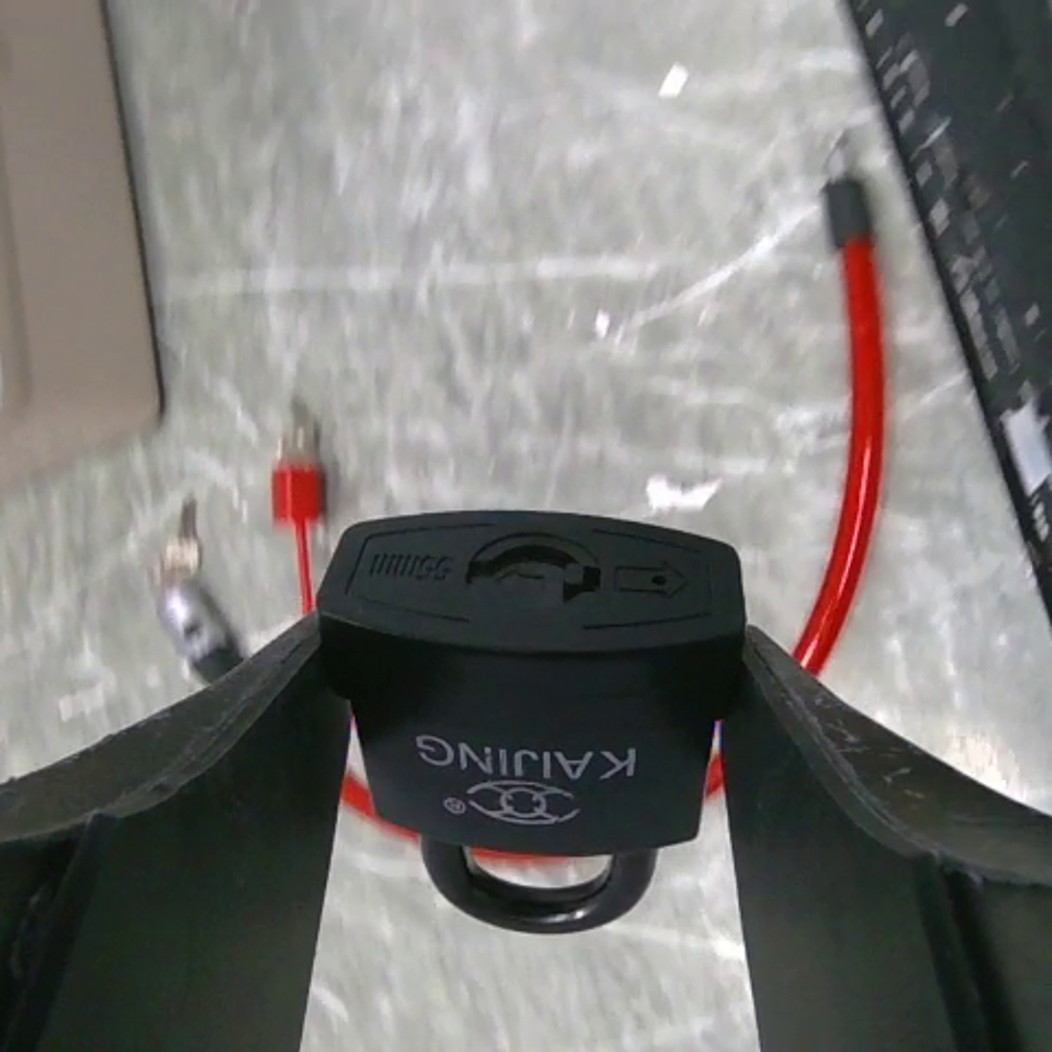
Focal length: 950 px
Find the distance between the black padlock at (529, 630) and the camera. Roughly 11.8cm.
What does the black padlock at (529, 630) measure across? I'd put it at 5.0cm.
